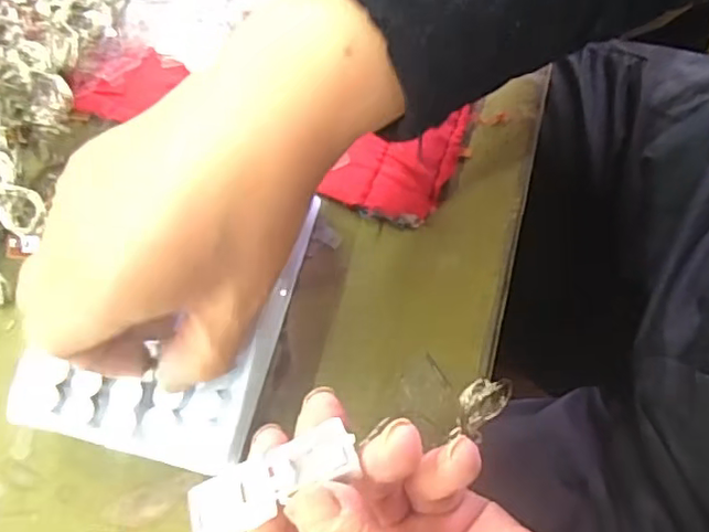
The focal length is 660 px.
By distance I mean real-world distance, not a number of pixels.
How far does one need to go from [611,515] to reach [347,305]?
0.185 m

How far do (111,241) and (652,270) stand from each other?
353 millimetres

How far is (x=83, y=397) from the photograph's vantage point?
0.270 meters

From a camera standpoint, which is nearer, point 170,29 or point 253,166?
point 253,166

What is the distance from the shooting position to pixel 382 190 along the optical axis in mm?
306

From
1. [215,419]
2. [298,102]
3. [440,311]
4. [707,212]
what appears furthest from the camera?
[707,212]

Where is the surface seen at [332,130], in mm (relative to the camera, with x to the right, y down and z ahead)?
(-7, -42, 205)

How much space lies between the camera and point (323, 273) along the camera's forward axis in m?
0.304

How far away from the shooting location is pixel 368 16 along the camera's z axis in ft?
0.650

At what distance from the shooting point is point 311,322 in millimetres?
297

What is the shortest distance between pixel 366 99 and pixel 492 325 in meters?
0.125

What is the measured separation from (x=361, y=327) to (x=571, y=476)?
15.9 cm

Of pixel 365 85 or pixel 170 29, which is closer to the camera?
pixel 365 85

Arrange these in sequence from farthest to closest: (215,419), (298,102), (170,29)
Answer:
1. (170,29)
2. (215,419)
3. (298,102)

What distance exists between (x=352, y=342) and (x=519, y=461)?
14.1 centimetres

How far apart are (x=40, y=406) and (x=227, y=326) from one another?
0.104 meters

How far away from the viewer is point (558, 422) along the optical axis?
15.48 inches

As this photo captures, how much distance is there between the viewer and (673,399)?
332mm

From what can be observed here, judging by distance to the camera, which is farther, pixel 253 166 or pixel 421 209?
pixel 421 209

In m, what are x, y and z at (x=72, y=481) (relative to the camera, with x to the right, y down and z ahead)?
(-0.123, 0.094, 0.296)

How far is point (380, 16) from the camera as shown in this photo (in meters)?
0.198

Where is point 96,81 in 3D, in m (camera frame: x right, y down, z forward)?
(-0.132, -0.095, 0.352)

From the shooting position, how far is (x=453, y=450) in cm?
19.2
